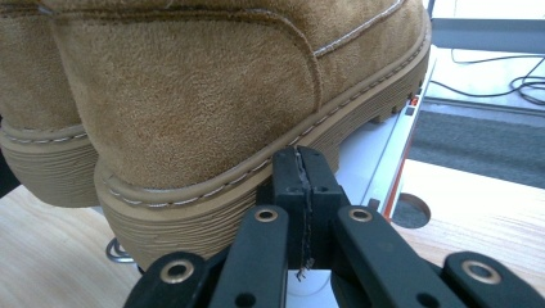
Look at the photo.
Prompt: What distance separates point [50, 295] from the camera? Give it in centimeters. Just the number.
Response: 30.4

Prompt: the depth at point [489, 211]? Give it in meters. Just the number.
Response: 0.307

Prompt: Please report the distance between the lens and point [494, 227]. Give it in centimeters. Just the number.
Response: 29.2

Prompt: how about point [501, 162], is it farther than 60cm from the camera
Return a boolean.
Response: True

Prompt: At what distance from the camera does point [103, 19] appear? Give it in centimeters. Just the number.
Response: 7.7

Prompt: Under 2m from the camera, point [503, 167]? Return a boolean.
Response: True

